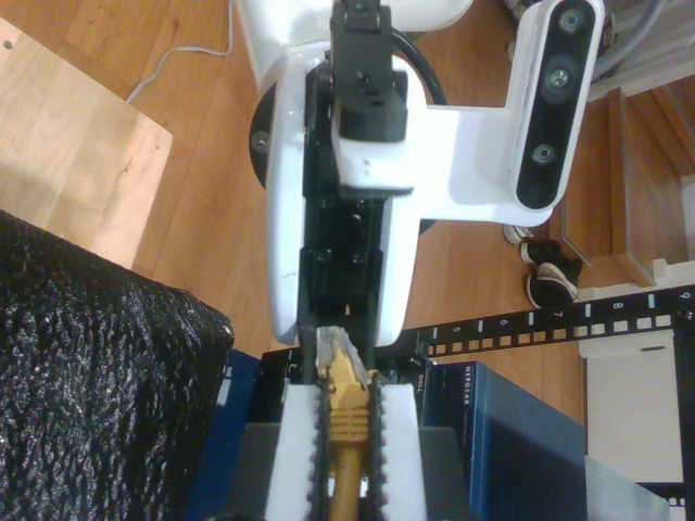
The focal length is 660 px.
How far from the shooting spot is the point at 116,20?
1555 mm

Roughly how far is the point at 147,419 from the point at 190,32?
140.7cm

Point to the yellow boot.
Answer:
[348, 411]

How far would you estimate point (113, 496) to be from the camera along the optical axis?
0.507 m

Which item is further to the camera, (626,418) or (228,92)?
(626,418)

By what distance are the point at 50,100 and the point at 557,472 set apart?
1.872ft

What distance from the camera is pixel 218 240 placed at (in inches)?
65.67

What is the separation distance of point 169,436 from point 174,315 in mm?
101

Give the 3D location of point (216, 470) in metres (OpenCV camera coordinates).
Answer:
(-0.127, 0.195, 0.610)

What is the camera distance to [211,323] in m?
0.605

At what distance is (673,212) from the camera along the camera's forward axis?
347.9 cm

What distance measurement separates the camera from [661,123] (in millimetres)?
3386

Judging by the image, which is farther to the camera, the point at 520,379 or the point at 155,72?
the point at 520,379

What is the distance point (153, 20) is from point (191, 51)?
117 millimetres

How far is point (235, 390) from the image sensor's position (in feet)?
2.112

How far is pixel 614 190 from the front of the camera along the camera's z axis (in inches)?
117.91

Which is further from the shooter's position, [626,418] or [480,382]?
[626,418]

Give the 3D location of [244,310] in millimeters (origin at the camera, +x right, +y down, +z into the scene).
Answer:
(-283, 135, 1693)
